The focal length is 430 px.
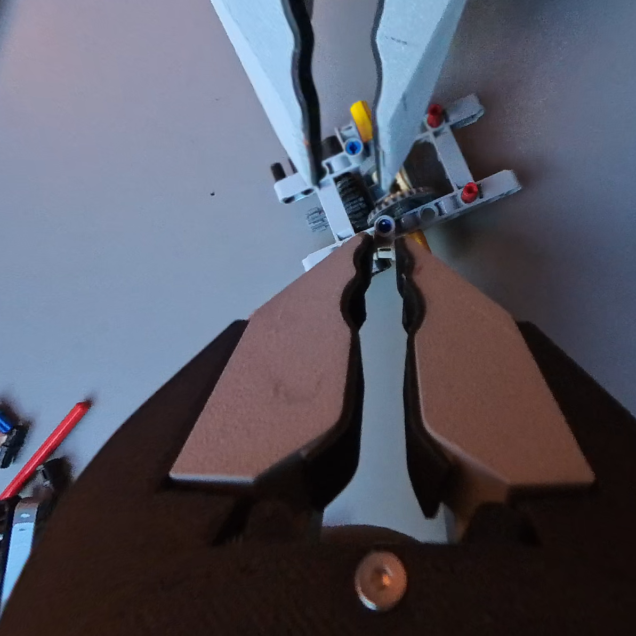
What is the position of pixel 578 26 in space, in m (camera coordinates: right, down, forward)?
(0.112, -0.127, 0.159)

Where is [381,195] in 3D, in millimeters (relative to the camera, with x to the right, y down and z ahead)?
(25, -46, 155)

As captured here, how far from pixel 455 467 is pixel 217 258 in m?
0.148

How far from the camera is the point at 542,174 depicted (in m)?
0.159

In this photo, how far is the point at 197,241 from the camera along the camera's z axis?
0.636 feet

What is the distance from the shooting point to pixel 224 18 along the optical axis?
111mm

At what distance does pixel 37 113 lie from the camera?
8.66 inches

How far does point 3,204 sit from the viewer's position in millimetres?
219

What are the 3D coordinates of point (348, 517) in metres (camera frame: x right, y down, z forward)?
(0.013, 0.073, 0.167)

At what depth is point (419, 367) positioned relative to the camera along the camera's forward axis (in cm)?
8.3

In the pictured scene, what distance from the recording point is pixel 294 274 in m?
0.182

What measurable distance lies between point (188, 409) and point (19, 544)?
14.7 cm

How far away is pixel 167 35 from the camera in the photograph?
20.8 centimetres

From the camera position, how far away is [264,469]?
7.0 cm

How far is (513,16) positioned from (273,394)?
193mm

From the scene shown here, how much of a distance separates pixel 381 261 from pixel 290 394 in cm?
8.5
